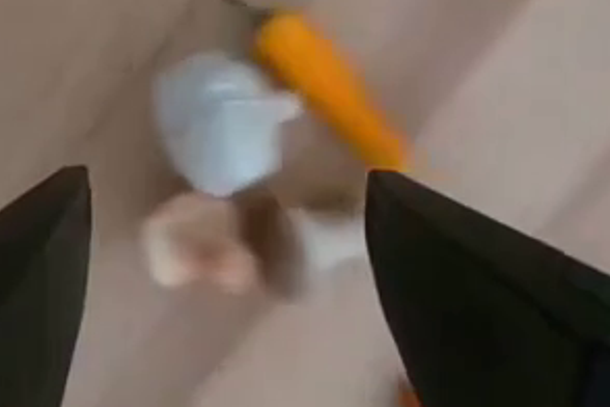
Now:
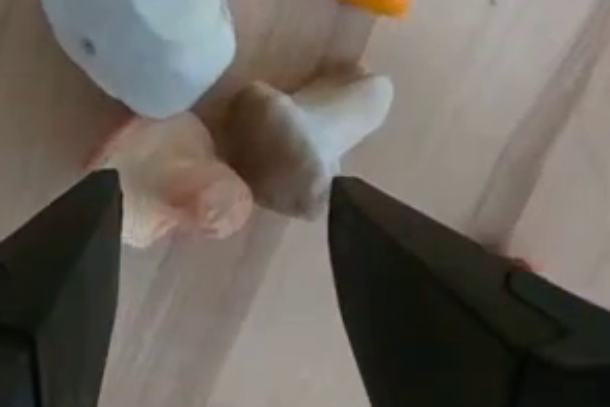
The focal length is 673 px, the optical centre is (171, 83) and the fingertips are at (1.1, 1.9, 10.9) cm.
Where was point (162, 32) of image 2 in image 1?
[229, 138]
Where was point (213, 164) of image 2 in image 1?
[237, 242]
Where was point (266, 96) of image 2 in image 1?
[281, 206]
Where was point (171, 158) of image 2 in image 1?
[208, 221]
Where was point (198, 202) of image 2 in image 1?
[219, 261]
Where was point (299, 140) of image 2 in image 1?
[299, 244]
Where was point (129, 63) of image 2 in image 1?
[199, 152]
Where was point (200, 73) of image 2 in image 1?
[245, 173]
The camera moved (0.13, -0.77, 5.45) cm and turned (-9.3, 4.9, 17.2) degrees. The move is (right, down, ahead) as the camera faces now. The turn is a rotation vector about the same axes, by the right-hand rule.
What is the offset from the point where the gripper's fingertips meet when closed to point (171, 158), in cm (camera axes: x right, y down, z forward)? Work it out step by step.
Match in image 1: (208, 221)
Lens distortion: small
Without the rotation = (208, 221) rotated by (9.3, -4.9, -17.2) degrees = (173, 103)
Shift in y = 103 - 158 = -55 px
Pixels from centre = 103 - 83 = 20 px
Depth = (focal length · move down - pixels from centre · move ahead) / shift = (673 · (-0.77) - 20 · 5.45) / (-55) = (-518.21 - 109) / (-55) = -627.21 / (-55) = 11.4 cm
Right of the camera = (x - centre x) · depth / focal length = (171 - 171) · 11.4 / 673 = 0.0 cm
Down from the camera = (y - centre y) · depth / focal length = (158 - 83) · 11.4 / 673 = 1.3 cm
From the fingertips = (right, down, depth) - fingertips = (0.0, 1.3, 11.4) - (1.1, 1.9, 10.9) = (-1.1, -0.6, 0.5) cm
Between the fingers? maybe
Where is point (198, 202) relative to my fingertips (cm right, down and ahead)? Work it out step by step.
Match in image 1: (219, 261)
Lens distortion: small
Without the rotation = (219, 261) rotated by (9.3, -4.9, -17.2) degrees = (194, 136)
Shift in y = 136 - 202 = -66 px
Pixels from centre = 136 - 83 = 53 px
Depth = (focal length · move down - pixels from centre · move ahead) / shift = (673 · (-0.77) - 53 · 5.45) / (-66) = (-518.21 - 288.85) / (-66) = -807.06 / (-66) = 12.2 cm
Right of the camera = (x - centre x) · depth / focal length = (198 - 171) · 12.2 / 673 = 0.5 cm
Down from the camera = (y - centre y) · depth / focal length = (202 - 83) · 12.2 / 673 = 2.2 cm
From the fingertips = (right, down, depth) - fingertips = (0.5, 2.2, 12.2) - (1.1, 1.9, 10.9) = (-0.6, 0.3, 1.3) cm
Between the fingers? maybe
